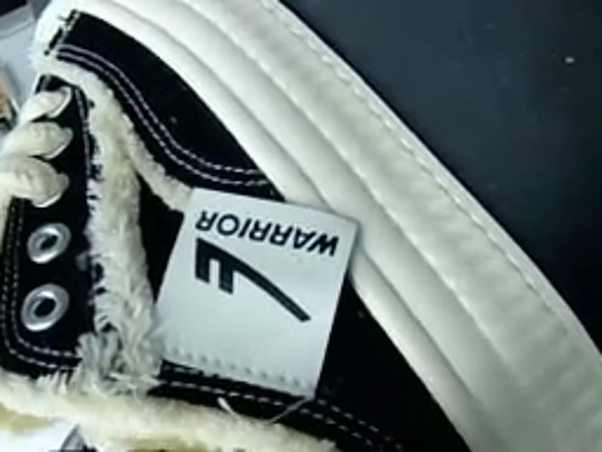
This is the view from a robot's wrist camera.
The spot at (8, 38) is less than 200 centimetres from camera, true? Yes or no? yes
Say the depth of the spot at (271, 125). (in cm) 10.1
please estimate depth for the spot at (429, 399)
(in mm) 76
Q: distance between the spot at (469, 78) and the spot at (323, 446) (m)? 0.073
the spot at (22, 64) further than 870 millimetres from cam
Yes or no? yes
